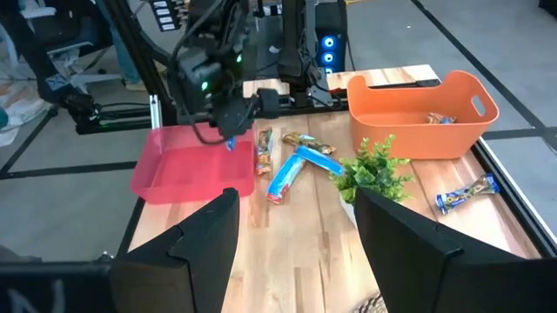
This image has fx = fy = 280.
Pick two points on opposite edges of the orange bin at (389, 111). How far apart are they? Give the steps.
Physical size ≈ 27.4 cm
Edge pixels: (351, 120), (498, 112)
Apparent size = sqrt((498 - 351)^2 + (120 - 112)^2) = 147 px
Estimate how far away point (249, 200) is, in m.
0.59
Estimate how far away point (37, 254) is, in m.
1.48
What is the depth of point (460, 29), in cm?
267.6
